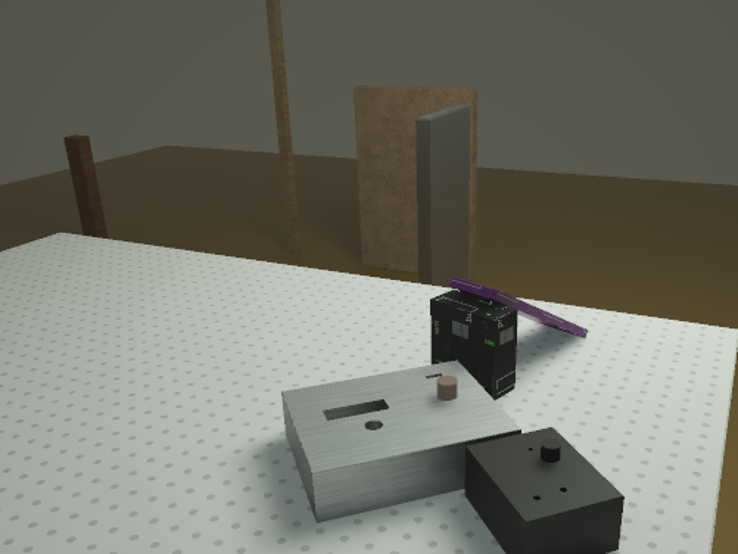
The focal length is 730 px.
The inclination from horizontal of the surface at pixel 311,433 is 0°.
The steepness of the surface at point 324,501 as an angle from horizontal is 90°.
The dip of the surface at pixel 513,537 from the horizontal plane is 90°.
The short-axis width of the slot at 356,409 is 18 millimetres.
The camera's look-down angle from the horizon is 20°.
